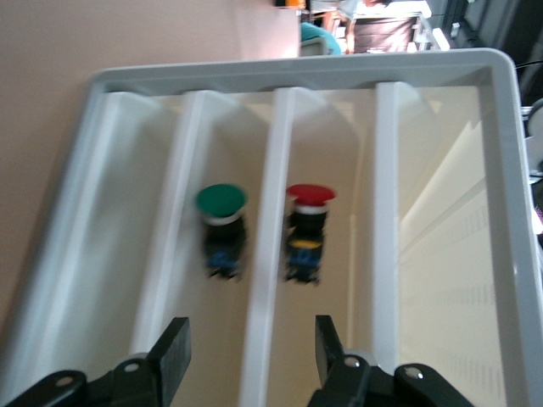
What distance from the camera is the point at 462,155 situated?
0.788 feet

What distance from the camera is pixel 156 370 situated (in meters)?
0.117

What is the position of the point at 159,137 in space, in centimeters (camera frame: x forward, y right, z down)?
(28.7, -10.0, -6.1)

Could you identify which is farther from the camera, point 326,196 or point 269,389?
point 326,196

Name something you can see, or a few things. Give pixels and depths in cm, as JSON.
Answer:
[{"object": "green-capped button", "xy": [221, 229], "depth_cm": 25.3}, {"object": "red-capped button", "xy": [307, 229], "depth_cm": 25.9}]

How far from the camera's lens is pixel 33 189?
20.7 centimetres

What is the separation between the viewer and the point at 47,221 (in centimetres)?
21.4

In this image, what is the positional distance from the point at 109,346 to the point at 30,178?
13.5 centimetres

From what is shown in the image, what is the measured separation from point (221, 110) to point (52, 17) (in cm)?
12.1

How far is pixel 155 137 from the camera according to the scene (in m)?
0.286

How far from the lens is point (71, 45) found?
228mm

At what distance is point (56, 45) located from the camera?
21.7cm

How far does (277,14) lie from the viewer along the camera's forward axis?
862 millimetres

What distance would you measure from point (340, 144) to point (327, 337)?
0.169 metres

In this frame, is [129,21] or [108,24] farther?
[129,21]

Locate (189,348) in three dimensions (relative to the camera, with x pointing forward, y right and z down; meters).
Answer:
(0.156, -0.040, 0.067)

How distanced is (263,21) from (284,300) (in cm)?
67.7
